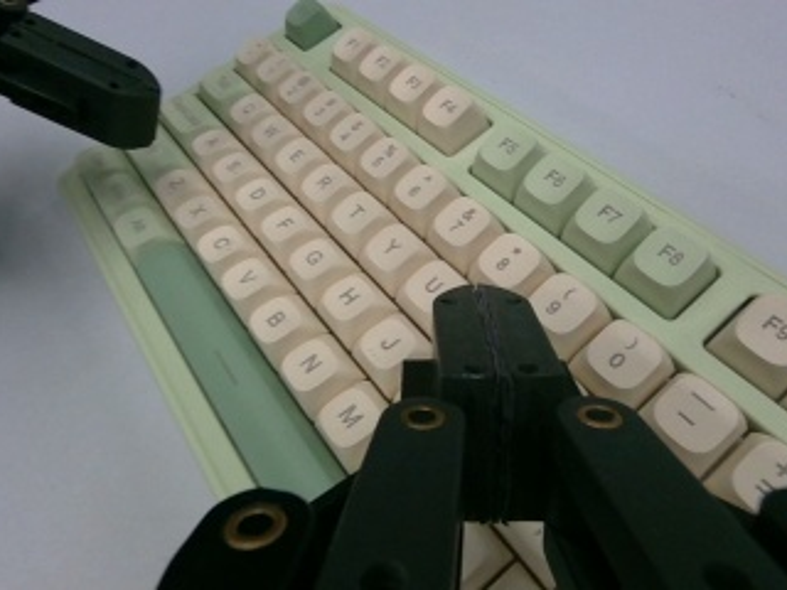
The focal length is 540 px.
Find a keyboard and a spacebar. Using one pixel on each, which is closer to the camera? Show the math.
Keyboard: pixel (340, 188), depth ≈ 17.1 cm
Spacebar: pixel (286, 458), depth ≈ 12.8 cm
Depths: 12.8 < 17.1
Answer: spacebar
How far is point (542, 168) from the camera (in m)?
0.152
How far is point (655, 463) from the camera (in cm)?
5.8
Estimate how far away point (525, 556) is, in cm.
10.8
